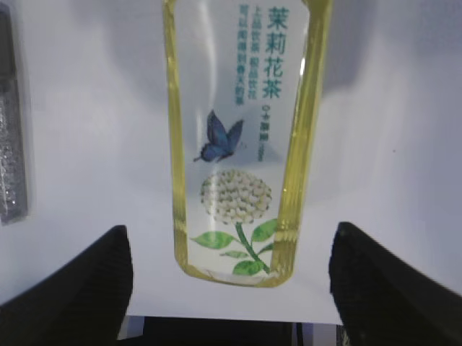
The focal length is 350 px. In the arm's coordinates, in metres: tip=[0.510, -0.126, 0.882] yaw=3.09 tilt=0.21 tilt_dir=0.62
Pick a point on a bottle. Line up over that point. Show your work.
Bottle: at (237, 138)
Spot straight below the gripper: (236, 196)
Error right in the image ~ 0.000 m
Error up in the image ~ 0.024 m
Image right, in the arm's axes = (cos(yaw), sin(yaw)) = (cos(3.09), sin(3.09)) = (-0.999, 0.052)
Image up, in the arm's axes = (-sin(yaw), cos(yaw)) = (-0.052, -0.999)
Move = error right * image right + error up * image up = 0.000 * (-0.999, 0.052) + 0.024 * (-0.052, -0.999) = (-0.001, -0.024) m
Target = tip + move = (0.510, -0.126) + (-0.001, -0.024) = (0.509, -0.150) m
Length of the move = sqrt((-0.001)**2 + (-0.024)**2) = 0.024 m
Lined up to begin with (within 0.02 m)? 0.024 >= 0.02, so no
